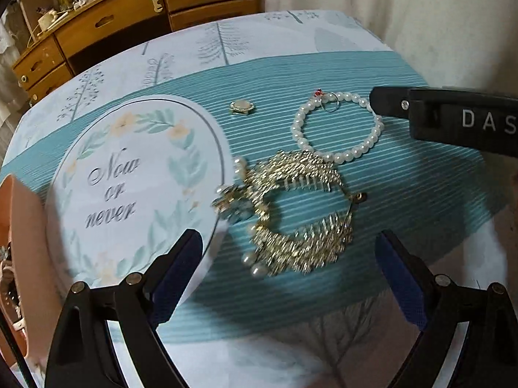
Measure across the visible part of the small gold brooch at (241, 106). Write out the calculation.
Actual size ≈ 2.1 cm
Endpoints: (229, 105), (254, 108)
Size in the image = √((254 − 229)² + (108 − 105)²) = 25 px
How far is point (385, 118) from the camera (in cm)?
18.0
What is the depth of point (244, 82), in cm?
19.6
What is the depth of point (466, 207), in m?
0.140
